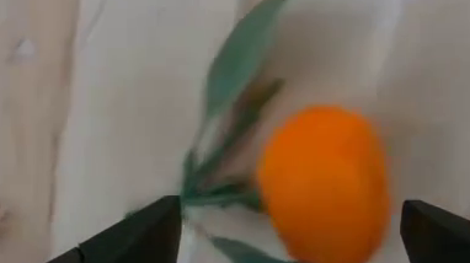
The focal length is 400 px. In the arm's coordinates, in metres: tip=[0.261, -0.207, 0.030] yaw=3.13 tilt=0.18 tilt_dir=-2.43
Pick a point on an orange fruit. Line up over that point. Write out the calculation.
Orange fruit: at (320, 166)
Spot straight below the gripper: (293, 214)
Gap right in the picture ≈ 0.003 m
Gap up in the picture ≈ 0.017 m
Picture right, in the arm's axes = (cos(yaw), sin(yaw)) = (cos(3.13), sin(3.13)) = (-1.000, 0.012)
Picture up, in the arm's axes = (-sin(yaw), cos(yaw)) = (-0.012, -1.000)
Move = gap right * picture right + gap up * picture up = 0.003 * (-1.000, 0.012) + 0.017 * (-0.012, -1.000) = (-0.003, -0.017) m
Target = tip + move = (0.261, -0.207) + (-0.003, -0.017) = (0.258, -0.224) m
Length of the move = sqrt((-0.003)^2 + (-0.017)^2) = 0.017 m
Lined up before moving (within 0.02 m)? 0.017 < 0.02, so yes
